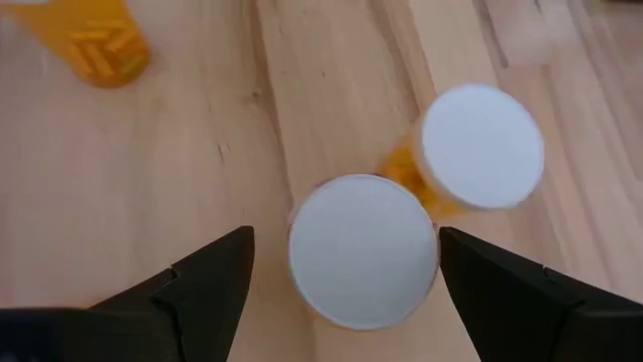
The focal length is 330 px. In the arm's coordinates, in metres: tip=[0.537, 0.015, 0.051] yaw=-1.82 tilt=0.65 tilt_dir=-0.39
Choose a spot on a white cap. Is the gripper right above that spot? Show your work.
White cap: pixel (364, 252)
Going straight down, the gripper lands at: (352, 238)
Gap right in the picture ≈ 0.000 m
Gap up in the picture ≈ -0.005 m
Picture right, in the arm's axes = (cos(yaw), sin(yaw)) = (cos(-1.82), sin(-1.82)) = (-0.247, -0.969)
Picture up, in the arm's axes = (-sin(yaw), cos(yaw)) = (0.969, -0.247)
Move = gap right * picture right + gap up * picture up = 0.000 * (-0.247, -0.969) + (-0.005) * (0.969, -0.247) = (-0.005, 0.001) m
Goal = tip + move = (0.537, 0.015) + (-0.005, 0.001) = (0.532, 0.016) m
Length of the move = sqrt((-0.005)^2 + 0.001^2) = 0.005 m
Lined up (within 0.02 m)? 0.005 < 0.02, so yes
